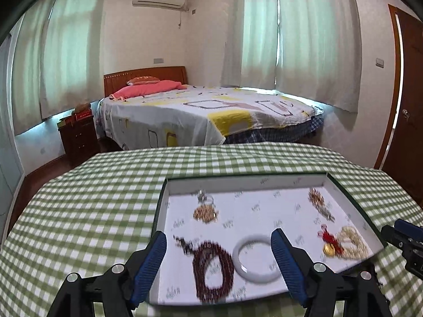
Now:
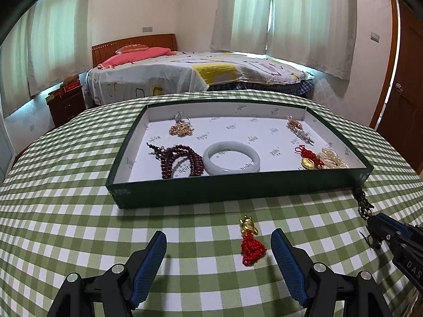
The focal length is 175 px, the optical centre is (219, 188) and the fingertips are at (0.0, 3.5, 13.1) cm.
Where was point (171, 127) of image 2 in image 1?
[195, 210]
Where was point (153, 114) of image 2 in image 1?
[173, 188]
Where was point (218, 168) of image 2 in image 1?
[248, 271]
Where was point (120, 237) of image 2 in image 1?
out of view
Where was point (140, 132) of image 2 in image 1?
[163, 214]
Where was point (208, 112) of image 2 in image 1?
[231, 187]
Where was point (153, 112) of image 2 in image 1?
[174, 186]
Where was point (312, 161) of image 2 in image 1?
[332, 247]
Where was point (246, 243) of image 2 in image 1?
out of view
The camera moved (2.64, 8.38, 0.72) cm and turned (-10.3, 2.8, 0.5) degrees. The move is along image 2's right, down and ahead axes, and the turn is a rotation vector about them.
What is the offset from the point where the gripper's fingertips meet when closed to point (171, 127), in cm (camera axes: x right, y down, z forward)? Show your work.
In image 1: (195, 210)
Lens distortion: too large to triangulate
Depth ≈ 26.3 cm
Right of the camera ≈ -7.6 cm
Down from the camera ≈ -9.8 cm
From the fingertips = (right, down, depth) − fingertips = (-7.6, -9.8, 26.3) − (0.0, 3.5, 13.1) = (-7.6, -13.3, 13.2) cm
If I closed now, would that point be between the fingertips? no
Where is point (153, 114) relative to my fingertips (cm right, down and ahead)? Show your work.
In image 1: (173, 188)
Lens distortion: too large to triangulate
Depth ≈ 28.6 cm
Right of the camera ≈ -12.2 cm
Down from the camera ≈ -13.7 cm
From the fingertips = (right, down, depth) − fingertips = (-12.2, -13.7, 28.6) − (0.0, 3.5, 13.1) = (-12.2, -17.2, 15.5) cm
If I closed now, would that point be between the fingertips? no
